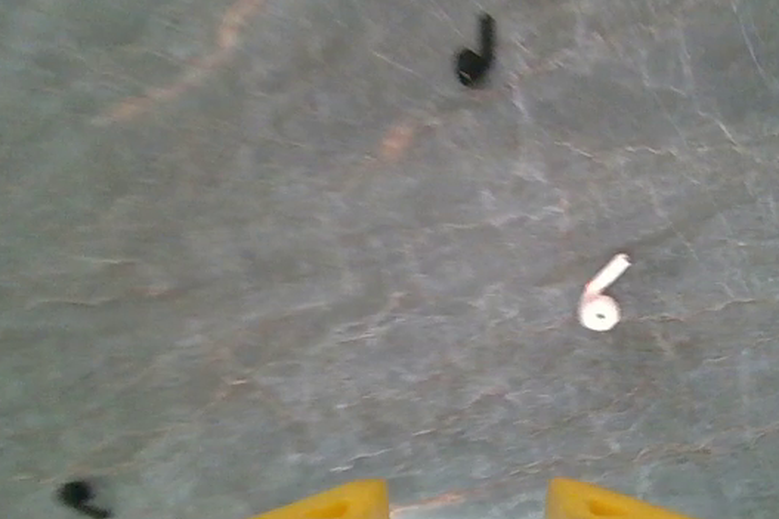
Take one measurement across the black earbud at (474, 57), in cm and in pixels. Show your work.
True size ≈ 3.1 cm
Edge pixels: (462, 83), (493, 20)
Apparent size = √((493 − 462)² + (83 − 20)²) = 70 px
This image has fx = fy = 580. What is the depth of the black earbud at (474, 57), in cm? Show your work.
Distance = focal length × true size / apparent size = 580 × 3.1 / 70 = 25.7 cm
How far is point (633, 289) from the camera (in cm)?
24.2
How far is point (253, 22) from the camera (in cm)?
29.3
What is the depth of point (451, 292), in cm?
26.5
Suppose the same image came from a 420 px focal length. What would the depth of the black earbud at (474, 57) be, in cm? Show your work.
Distance = focal length × true size / apparent size = 420 × 3.1 / 70 = 18.6 cm
